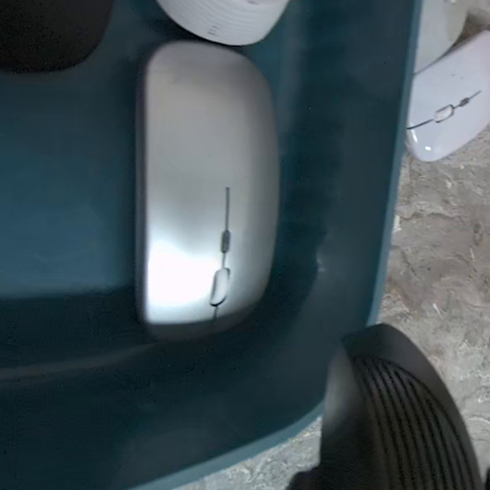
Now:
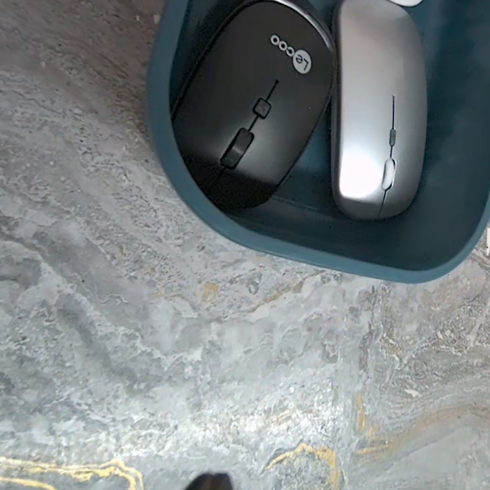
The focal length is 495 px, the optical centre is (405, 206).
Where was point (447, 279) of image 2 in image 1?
hidden
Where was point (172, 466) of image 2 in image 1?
out of view
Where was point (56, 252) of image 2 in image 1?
out of view
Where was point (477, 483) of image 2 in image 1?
out of view
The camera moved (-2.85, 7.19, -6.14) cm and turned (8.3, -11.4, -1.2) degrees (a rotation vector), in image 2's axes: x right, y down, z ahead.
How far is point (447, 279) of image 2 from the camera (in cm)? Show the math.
In image 1: hidden, so can't triangulate
Depth by eye ≈ 32.3 cm
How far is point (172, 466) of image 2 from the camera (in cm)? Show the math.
In image 1: out of view, so can't triangulate
Depth by eye ≈ 22.2 cm
